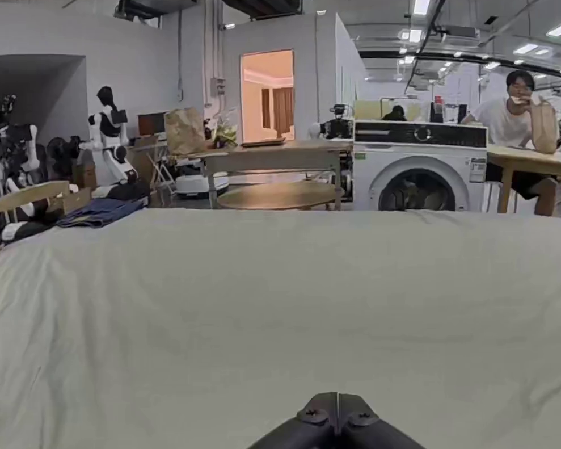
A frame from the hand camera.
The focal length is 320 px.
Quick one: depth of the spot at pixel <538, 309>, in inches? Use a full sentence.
In camera coordinates, the spot at pixel <538, 309> has a depth of 14.4 in.
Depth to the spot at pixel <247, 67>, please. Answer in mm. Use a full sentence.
The range from the camera to the spot at pixel <247, 67> is 6329 mm.
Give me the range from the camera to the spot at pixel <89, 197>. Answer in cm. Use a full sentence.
Along the camera's viewing axis, the spot at pixel <89, 197> is 305.2 cm out.
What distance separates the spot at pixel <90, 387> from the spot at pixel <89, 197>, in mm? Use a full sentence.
In the real scene, the spot at pixel <90, 387> and the spot at pixel <89, 197> are separated by 3299 mm, point to point.
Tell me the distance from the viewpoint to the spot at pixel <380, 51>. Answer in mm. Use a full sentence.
Relative to the camera, the spot at pixel <380, 51> sits at a depth of 6558 mm.
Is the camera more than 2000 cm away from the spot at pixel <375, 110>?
No.
